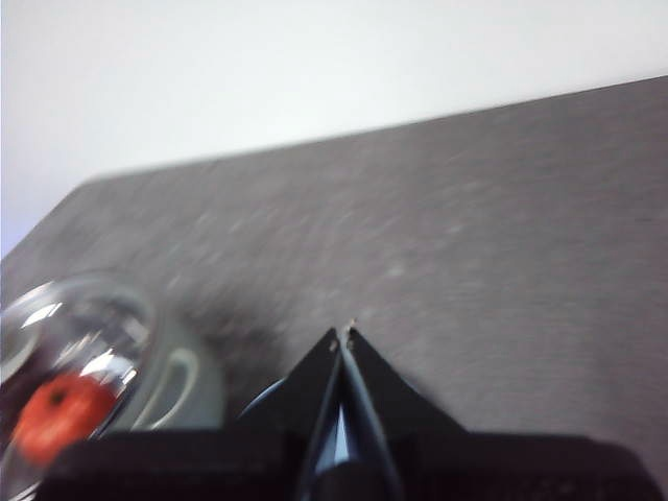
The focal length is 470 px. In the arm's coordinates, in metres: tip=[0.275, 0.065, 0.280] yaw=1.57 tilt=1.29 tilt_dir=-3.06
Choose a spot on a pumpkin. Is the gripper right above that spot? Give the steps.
Pumpkin: at (62, 416)
Going straight down, the gripper lands: below the picture
Offset right in the picture ≈ -0.282 m
Offset up in the picture ≈ 0.127 m
Picture right, in the arm's axes = (cos(yaw), sin(yaw)) = (cos(1.57), sin(1.57)) = (0.001, 1.000)
Picture up, in the arm's axes = (-sin(yaw), cos(yaw)) = (-1.000, 0.001)
Move = offset right * picture right + offset up * picture up = -0.282 * (0.001, 1.000) + 0.127 * (-1.000, 0.001) = (-0.127, -0.282) m
New position = tip + move = (0.275, 0.065) + (-0.127, -0.282) = (0.148, -0.217) m
Distance to move = sqrt((-0.127)^2 + (-0.282)^2) = 0.309 m
Lined up (within 0.02 m)? 0.309 >= 0.02, so no
